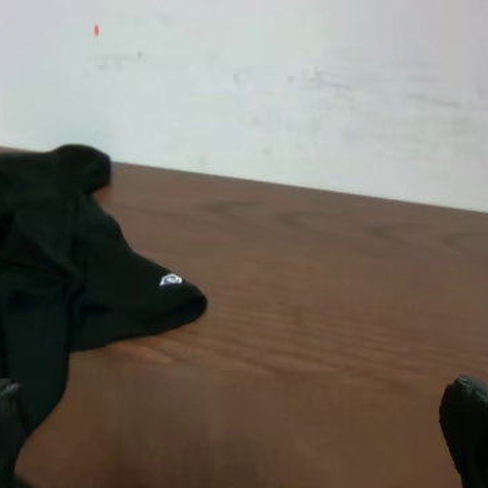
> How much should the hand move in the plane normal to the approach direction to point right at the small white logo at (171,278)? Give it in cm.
Left 5.5 cm; down 11.6 cm.
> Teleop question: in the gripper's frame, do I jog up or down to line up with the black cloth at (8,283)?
Down.
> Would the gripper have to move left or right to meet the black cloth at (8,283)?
Left.
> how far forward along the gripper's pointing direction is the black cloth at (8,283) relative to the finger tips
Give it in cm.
20.8 cm.
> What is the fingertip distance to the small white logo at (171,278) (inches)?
11.1 in.
